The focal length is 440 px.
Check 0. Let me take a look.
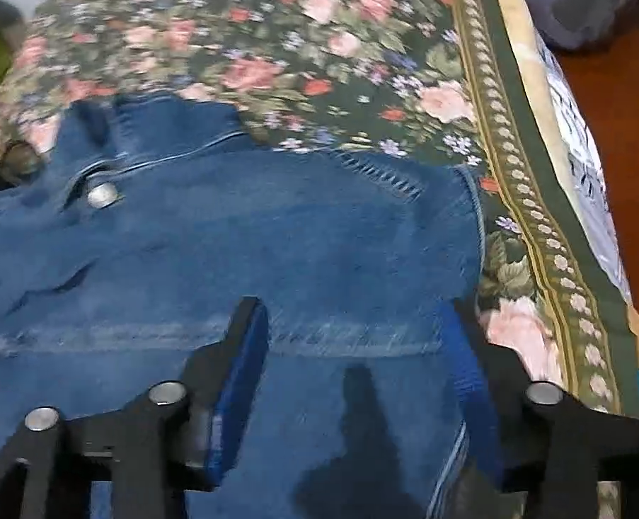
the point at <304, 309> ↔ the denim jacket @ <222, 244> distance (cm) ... 6
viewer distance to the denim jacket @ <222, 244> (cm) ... 23
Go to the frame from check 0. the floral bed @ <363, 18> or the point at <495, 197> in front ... point at <495, 197>
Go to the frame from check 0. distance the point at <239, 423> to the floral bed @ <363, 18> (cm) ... 48
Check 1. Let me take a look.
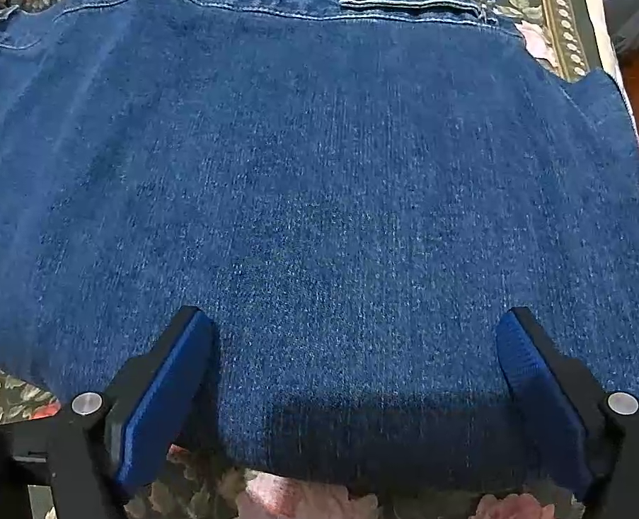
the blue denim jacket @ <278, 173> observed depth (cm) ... 14
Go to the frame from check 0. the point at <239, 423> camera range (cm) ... 8
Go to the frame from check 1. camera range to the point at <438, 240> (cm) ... 12
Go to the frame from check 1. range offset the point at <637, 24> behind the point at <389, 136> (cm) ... 68
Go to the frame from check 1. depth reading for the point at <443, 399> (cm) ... 10
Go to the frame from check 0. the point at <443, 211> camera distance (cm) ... 22
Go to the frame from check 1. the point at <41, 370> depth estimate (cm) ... 11
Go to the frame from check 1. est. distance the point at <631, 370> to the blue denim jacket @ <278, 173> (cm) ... 12
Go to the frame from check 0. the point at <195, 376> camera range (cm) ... 9
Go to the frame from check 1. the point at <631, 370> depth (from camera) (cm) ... 10
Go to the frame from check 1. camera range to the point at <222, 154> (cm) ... 14
